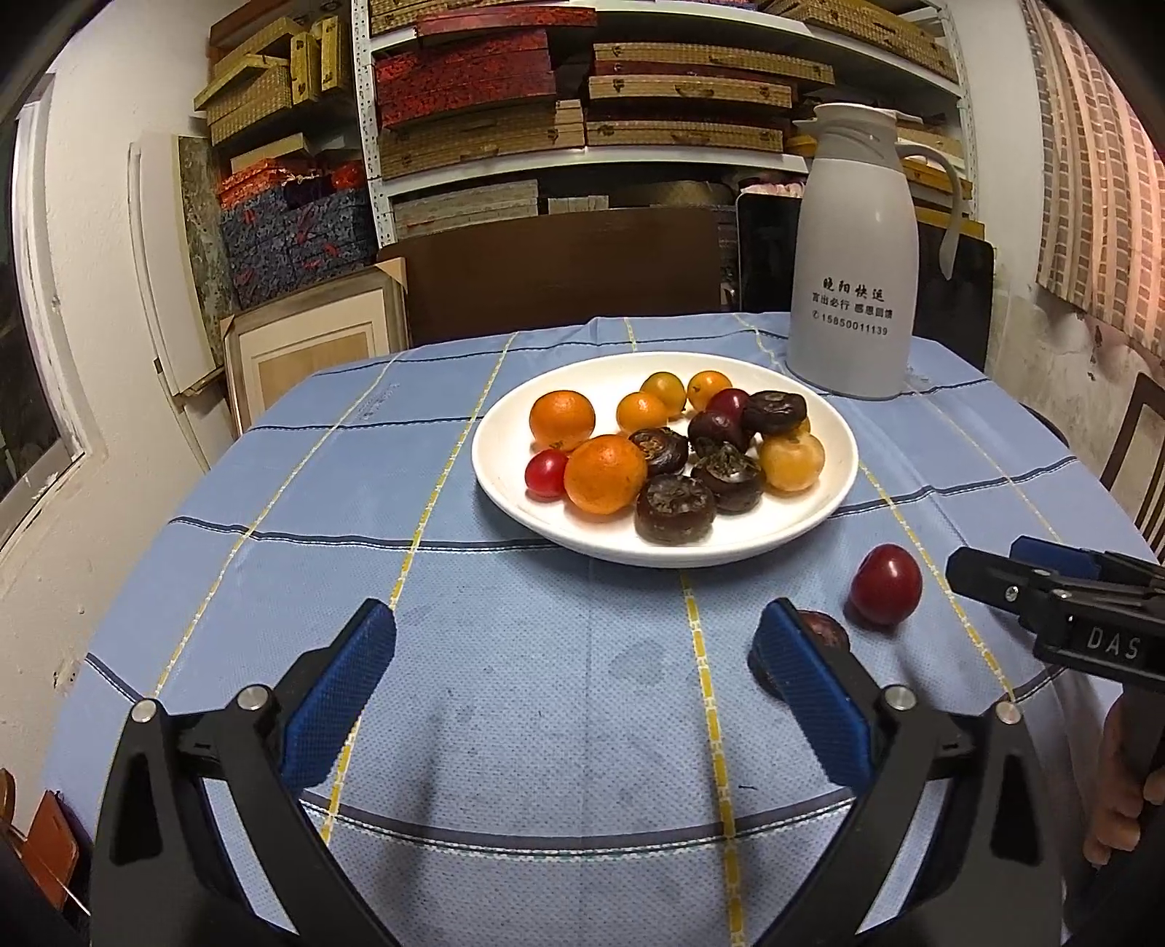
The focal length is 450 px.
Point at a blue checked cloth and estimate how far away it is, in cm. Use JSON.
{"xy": [531, 784], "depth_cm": 14.4}
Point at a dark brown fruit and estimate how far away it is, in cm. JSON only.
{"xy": [673, 508], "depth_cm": 22.6}
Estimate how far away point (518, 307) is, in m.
1.091
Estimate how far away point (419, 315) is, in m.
1.078
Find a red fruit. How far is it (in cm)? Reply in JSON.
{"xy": [887, 583], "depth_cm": 17.0}
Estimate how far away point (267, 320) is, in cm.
101.7
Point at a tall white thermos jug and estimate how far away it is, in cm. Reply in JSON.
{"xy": [855, 267], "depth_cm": 31.5}
